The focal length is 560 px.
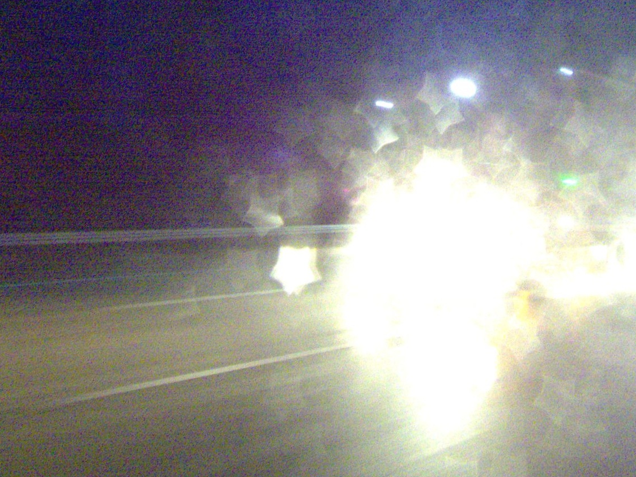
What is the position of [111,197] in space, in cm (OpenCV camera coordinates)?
(-2268, -443, 6448)

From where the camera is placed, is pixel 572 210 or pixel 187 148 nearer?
pixel 572 210

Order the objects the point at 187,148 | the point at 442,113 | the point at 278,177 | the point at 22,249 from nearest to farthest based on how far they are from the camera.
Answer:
the point at 442,113 < the point at 22,249 < the point at 187,148 < the point at 278,177

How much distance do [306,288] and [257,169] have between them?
1441 inches

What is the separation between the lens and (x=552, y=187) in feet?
31.4

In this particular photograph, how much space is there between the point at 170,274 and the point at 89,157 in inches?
1856

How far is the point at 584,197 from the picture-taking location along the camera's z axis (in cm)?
1007

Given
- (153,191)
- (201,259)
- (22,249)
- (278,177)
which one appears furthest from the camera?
(278,177)

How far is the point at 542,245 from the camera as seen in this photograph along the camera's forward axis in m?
9.53

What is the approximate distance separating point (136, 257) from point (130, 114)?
1243 inches

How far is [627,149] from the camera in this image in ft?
36.2

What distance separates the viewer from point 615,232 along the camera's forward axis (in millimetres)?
10906

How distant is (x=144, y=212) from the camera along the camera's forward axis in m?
41.7

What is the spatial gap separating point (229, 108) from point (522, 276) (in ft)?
130

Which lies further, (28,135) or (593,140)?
(28,135)

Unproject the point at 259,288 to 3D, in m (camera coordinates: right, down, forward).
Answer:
(-1.02, 0.86, 10.24)

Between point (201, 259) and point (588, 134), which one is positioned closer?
point (588, 134)

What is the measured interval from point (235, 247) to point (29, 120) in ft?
119

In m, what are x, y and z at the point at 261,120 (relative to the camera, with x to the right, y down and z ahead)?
(-6.02, -12.27, 60.68)

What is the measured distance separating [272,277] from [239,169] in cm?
3538

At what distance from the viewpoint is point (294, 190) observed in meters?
50.7

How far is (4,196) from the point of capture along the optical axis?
109 ft

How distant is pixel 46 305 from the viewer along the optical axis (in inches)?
342
